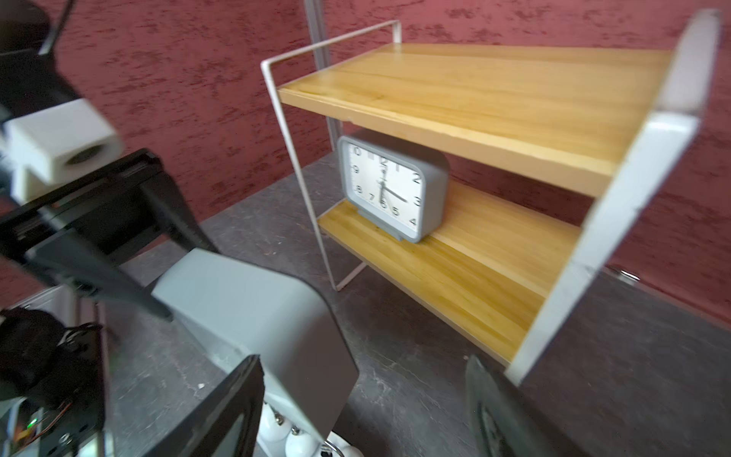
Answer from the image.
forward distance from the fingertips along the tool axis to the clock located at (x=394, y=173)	234 mm
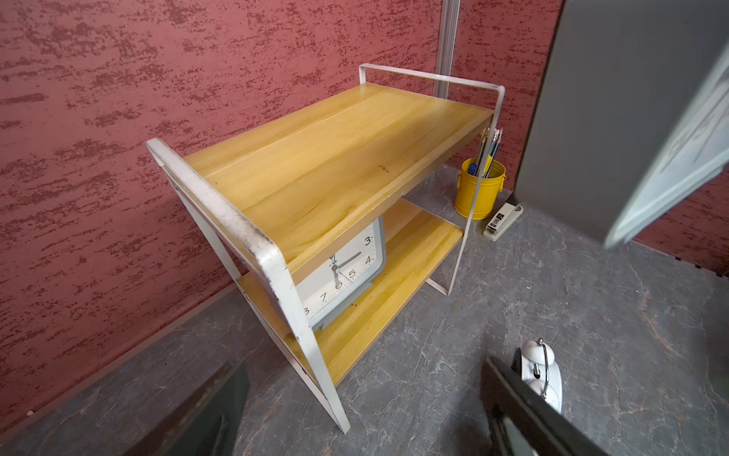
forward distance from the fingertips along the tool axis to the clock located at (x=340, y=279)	185 mm
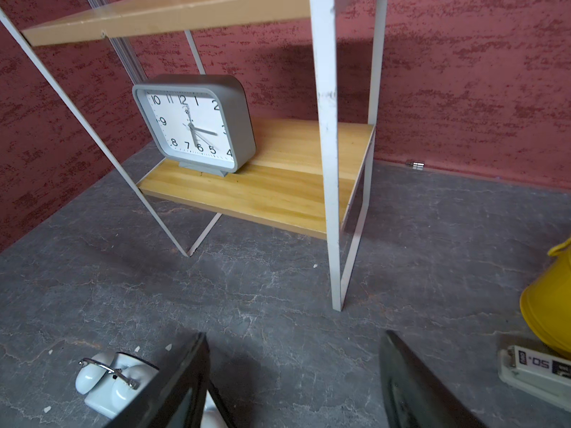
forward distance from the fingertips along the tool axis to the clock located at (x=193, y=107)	242 mm
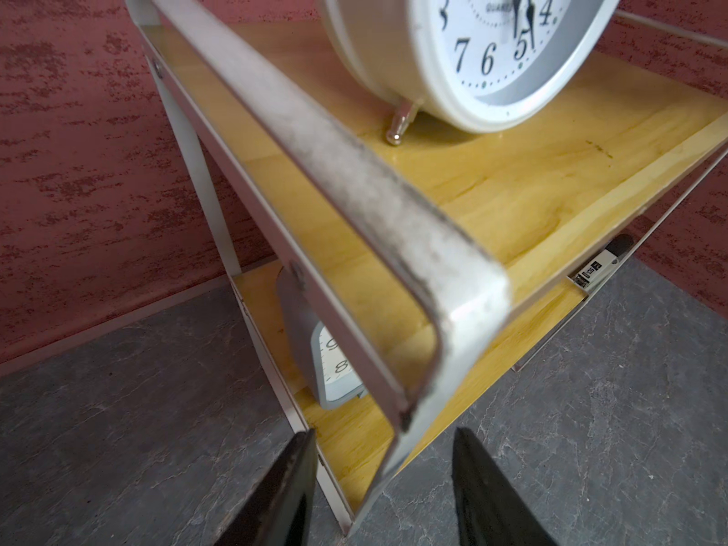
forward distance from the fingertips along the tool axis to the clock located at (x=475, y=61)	45 mm
